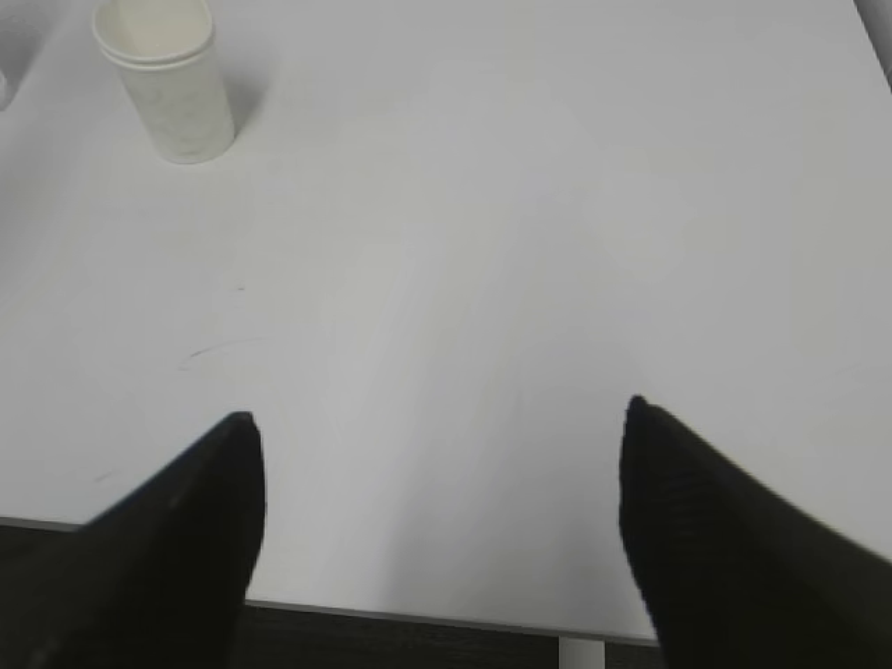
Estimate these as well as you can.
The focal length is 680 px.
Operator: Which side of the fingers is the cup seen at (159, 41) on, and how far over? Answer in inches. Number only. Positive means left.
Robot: 6.7
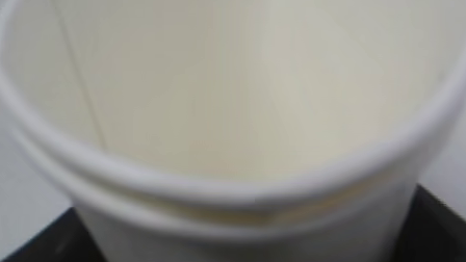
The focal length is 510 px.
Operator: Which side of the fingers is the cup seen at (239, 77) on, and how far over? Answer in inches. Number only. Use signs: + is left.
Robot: 0.1
